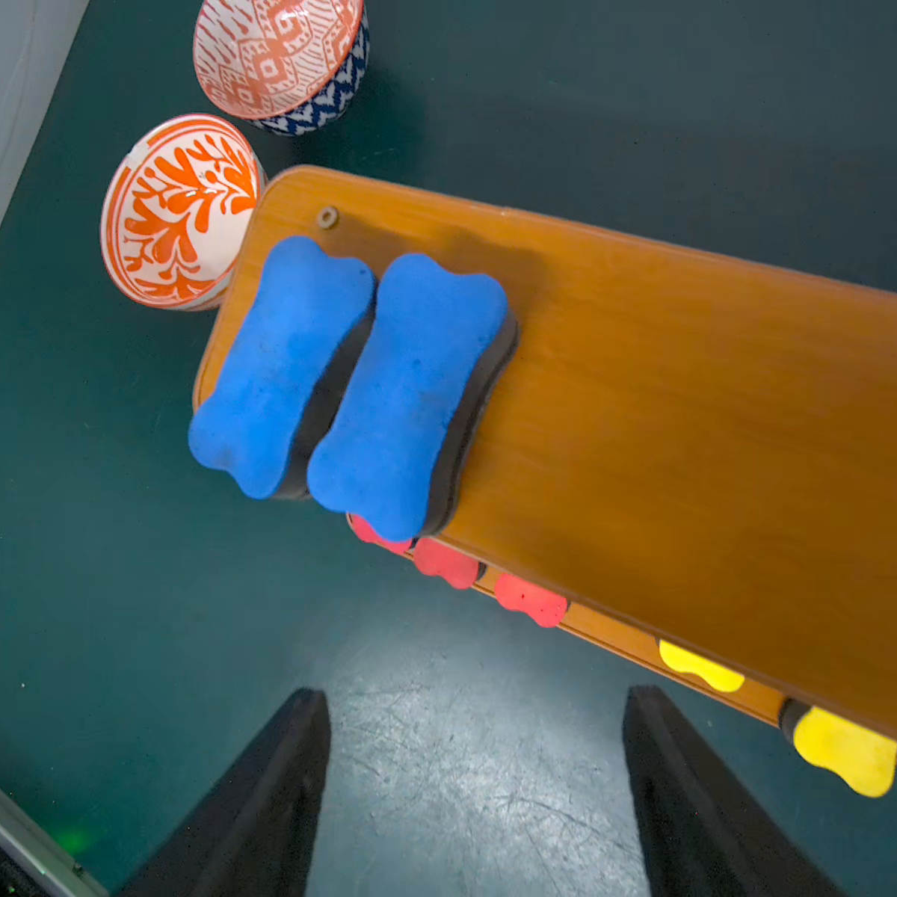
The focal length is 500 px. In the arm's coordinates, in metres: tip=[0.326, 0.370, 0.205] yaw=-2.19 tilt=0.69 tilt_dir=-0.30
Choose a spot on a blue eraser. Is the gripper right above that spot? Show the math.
Blue eraser: at (265, 415)
Going straight down, the gripper lands at: (552, 615)
Offset right in the picture ≈ -0.066 m
Offset up in the picture ≈ 0.065 m
Picture right, in the arm's axes = (cos(yaw), sin(yaw)) = (cos(-2.19), sin(-2.19)) = (-0.580, -0.814)
Picture up, in the arm's axes = (-sin(yaw), cos(yaw)) = (0.814, -0.580)
Move = offset right * picture right + offset up * picture up = -0.066 * (-0.580, -0.814) + 0.065 * (0.814, -0.580) = (0.091, 0.016) m
Goal = tip + move = (0.326, 0.370) + (0.091, 0.016) = (0.417, 0.386) m
Distance to move = sqrt(0.091^2 + 0.016^2) = 0.092 m
Lined up (within 0.02 m)? 0.092 >= 0.02, so no
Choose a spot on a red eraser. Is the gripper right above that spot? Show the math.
Red eraser: at (430, 565)
Going straight down, the gripper lands at: (552, 615)
Offset right in the picture ≈ -0.063 m
Offset up in the picture ≈ 0.021 m
Picture right, in the arm's axes = (cos(yaw), sin(yaw)) = (cos(-2.19), sin(-2.19)) = (-0.580, -0.814)
Picture up, in the arm's axes = (-sin(yaw), cos(yaw)) = (0.814, -0.580)
Move = offset right * picture right + offset up * picture up = -0.063 * (-0.580, -0.814) + 0.021 * (0.814, -0.580) = (0.054, 0.039) m
Goal = tip + move = (0.326, 0.370) + (0.054, 0.039) = (0.380, 0.409) m
Distance to move = sqrt(0.054^2 + 0.039^2) = 0.067 m
Lined up (within 0.02 m)? 0.067 >= 0.02, so no
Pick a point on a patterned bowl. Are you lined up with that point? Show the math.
Patterned bowl: at (186, 188)
Going straight down, the gripper lands at: (552, 615)
Offset right in the picture ≈ -0.232 m
Offset up in the picture ≈ 0.248 m
Picture right, in the arm's axes = (cos(yaw), sin(yaw)) = (cos(-2.19), sin(-2.19)) = (-0.580, -0.814)
Picture up, in the arm's axes = (-sin(yaw), cos(yaw)) = (0.814, -0.580)
Move = offset right * picture right + offset up * picture up = -0.232 * (-0.580, -0.814) + 0.248 * (0.814, -0.580) = (0.336, 0.045) m
Goal = tip + move = (0.326, 0.370) + (0.336, 0.045) = (0.662, 0.415) m
Distance to move = sqrt(0.336^2 + 0.045^2) = 0.339 m
Lined up (within 0.02 m)? 0.339 >= 0.02, so no
